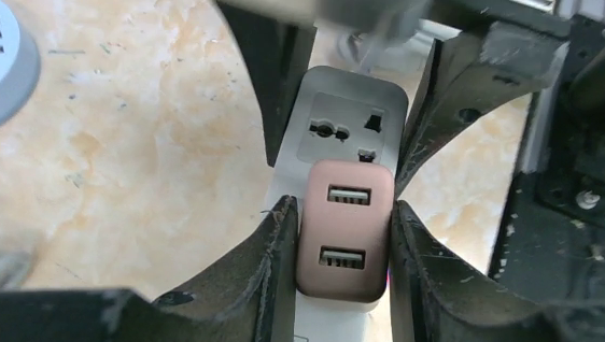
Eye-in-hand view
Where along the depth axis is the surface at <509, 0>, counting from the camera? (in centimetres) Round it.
Depth: 11 cm.
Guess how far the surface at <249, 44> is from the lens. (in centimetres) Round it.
Somewhere near 16 cm.
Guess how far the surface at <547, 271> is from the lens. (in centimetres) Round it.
About 30 cm from the camera.
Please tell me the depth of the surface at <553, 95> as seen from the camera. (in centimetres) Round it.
Approximately 36 cm.
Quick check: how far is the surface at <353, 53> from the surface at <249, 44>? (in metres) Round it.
It comes to 0.21 m.
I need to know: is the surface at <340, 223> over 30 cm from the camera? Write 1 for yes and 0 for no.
0
